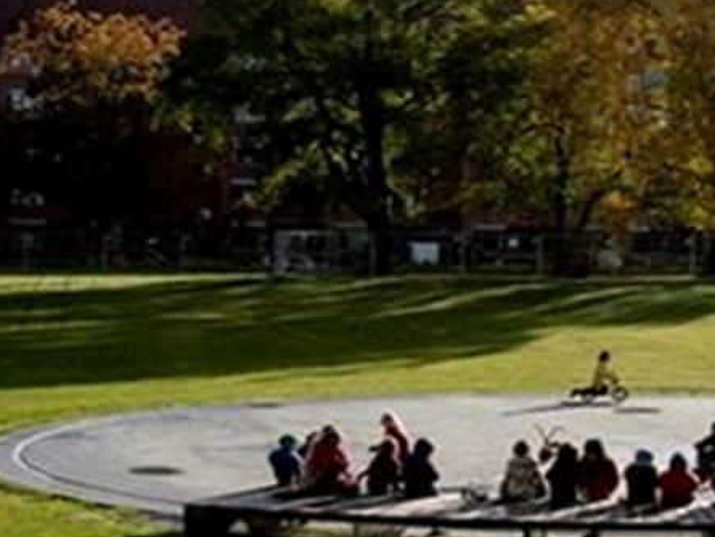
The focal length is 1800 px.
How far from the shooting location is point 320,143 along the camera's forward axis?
72.9 metres

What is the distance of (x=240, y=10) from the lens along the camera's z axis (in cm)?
6940

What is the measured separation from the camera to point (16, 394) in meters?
35.3

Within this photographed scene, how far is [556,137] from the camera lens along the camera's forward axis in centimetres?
7194

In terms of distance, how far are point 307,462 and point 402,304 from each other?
3446 centimetres

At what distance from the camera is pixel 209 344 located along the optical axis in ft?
151

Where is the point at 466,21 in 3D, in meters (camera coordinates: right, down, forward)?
(4.28, -9.58, 70.42)

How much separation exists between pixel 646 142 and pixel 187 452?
41.0m

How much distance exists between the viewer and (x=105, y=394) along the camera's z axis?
117 ft

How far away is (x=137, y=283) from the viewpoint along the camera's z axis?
6705 cm

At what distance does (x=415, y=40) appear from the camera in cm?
6974

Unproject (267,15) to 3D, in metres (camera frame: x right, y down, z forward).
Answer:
(-3.29, -9.48, 68.83)

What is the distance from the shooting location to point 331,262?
75590 mm

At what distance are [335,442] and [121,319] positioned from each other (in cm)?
2983

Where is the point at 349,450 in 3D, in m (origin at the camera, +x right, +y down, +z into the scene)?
(-0.11, 2.71, 26.95)

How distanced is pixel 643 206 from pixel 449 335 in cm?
2726

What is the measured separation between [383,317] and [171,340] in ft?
29.2

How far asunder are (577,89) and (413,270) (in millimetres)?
12296
